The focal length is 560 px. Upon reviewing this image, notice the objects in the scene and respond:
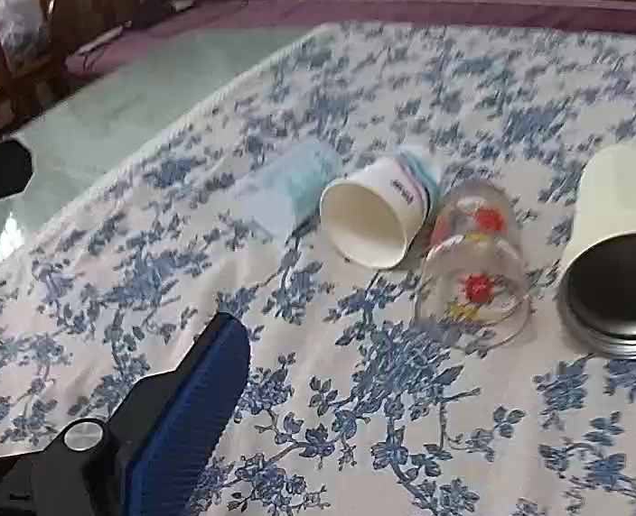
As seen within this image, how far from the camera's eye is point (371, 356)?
339mm

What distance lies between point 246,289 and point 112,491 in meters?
0.339

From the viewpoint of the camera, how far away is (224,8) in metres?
1.686

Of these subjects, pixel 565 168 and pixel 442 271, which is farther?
pixel 565 168

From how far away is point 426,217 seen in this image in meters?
0.395

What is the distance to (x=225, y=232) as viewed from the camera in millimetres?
472

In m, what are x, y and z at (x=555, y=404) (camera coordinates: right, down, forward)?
(0.125, 0.084, 0.278)

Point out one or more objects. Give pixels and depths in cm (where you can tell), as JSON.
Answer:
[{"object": "white paper cup", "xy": [373, 210], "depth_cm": 38.1}, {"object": "pale blue plastic cup", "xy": [292, 184], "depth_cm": 44.1}, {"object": "cream tumbler", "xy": [632, 243]}]

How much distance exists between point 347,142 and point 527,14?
0.814 metres

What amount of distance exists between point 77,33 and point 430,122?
1603mm

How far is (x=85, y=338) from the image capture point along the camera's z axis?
40.9 centimetres

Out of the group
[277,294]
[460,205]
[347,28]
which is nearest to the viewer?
[460,205]

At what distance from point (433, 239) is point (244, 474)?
18.1 cm

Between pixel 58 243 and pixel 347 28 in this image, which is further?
pixel 347 28

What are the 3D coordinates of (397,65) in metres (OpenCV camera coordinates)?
(0.100, -0.253, 0.697)

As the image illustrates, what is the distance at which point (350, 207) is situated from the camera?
39.0 centimetres

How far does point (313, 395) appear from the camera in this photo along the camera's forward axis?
324 millimetres

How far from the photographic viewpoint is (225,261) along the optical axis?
446mm
